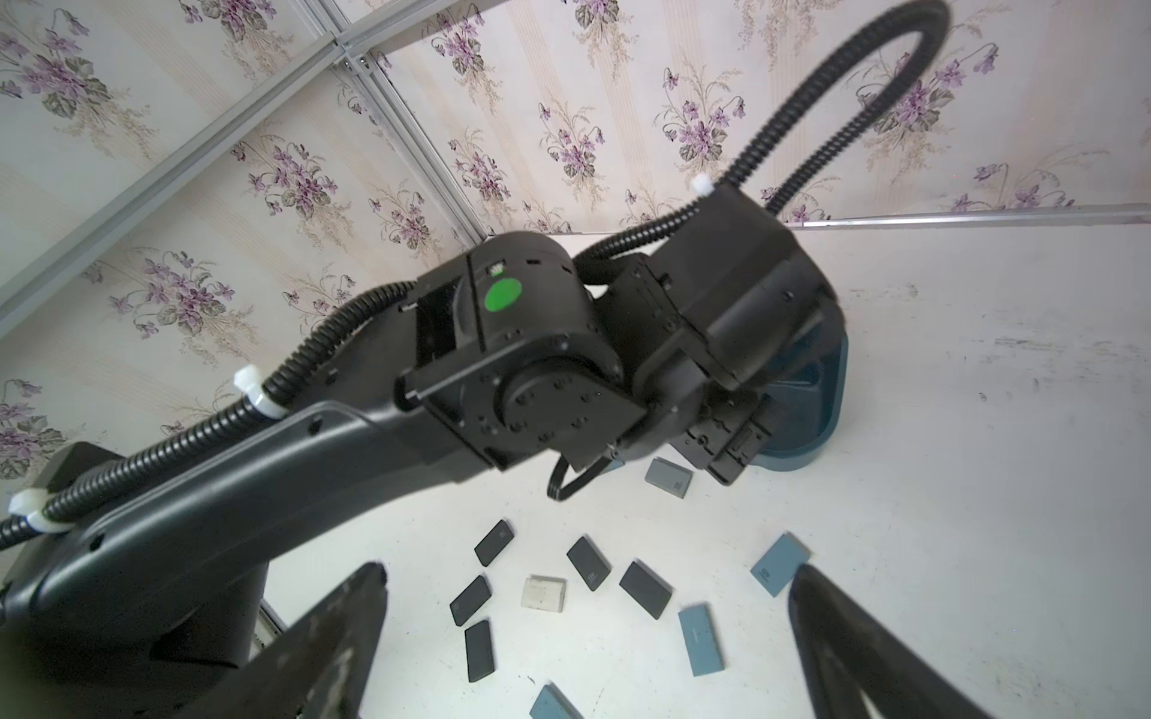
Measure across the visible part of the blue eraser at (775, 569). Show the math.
Physical size ~ 4.7 cm
Edge pixels: (762, 584), (799, 543)
Size in the image = sqrt((799 - 762)**2 + (584 - 543)**2) = 55 px
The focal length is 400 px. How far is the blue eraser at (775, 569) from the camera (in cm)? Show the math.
Distance = focal length * physical size / size in the image = 400 * 4.7 / 55 = 34.2 cm
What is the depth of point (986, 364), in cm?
38.0
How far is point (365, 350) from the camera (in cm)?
15.8
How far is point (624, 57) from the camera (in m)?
0.54
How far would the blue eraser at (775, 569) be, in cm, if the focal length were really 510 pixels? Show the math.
Distance = focal length * physical size / size in the image = 510 * 4.7 / 55 = 43.6 cm
